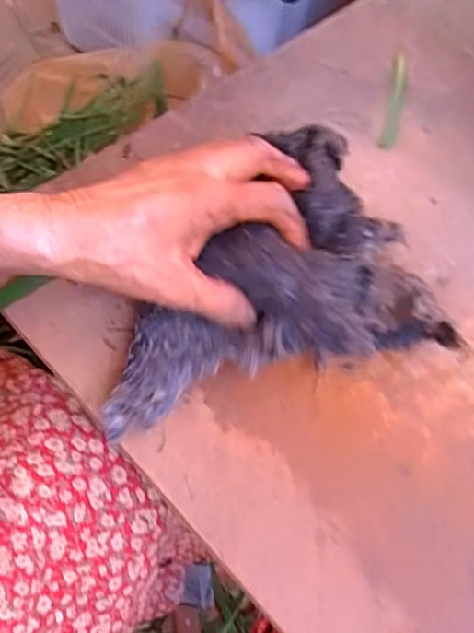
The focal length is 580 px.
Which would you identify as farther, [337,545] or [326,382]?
[326,382]

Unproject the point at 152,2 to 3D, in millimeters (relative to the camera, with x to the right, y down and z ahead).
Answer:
(-128, -436, 933)

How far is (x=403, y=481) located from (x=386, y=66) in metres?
0.33

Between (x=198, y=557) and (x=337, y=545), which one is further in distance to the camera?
(x=198, y=557)

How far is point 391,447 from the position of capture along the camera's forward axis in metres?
0.34

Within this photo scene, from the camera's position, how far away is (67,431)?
34.9 centimetres

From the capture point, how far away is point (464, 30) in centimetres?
64.4

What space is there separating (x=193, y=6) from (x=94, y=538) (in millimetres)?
700

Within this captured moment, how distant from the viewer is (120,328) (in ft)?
1.15

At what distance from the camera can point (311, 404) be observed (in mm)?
345

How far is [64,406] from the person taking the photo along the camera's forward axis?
1.184 ft

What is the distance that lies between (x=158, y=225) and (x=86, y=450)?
146 millimetres

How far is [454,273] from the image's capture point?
1.360 ft

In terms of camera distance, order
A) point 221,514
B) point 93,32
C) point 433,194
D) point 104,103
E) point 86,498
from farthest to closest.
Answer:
point 93,32 > point 104,103 > point 433,194 > point 86,498 > point 221,514

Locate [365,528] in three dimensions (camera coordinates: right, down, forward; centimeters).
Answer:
(7.2, 11.9, 31.0)

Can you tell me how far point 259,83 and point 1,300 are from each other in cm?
26.5

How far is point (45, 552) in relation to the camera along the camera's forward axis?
0.32m

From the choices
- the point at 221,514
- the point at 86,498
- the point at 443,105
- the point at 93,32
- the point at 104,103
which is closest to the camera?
the point at 221,514

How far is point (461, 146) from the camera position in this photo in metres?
0.48

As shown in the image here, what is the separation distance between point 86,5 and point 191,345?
86.9 centimetres

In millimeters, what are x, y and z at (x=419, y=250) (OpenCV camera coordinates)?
(120, -39, 412)

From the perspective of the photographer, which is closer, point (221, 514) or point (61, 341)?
point (221, 514)

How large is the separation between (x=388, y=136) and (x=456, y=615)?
1.098ft
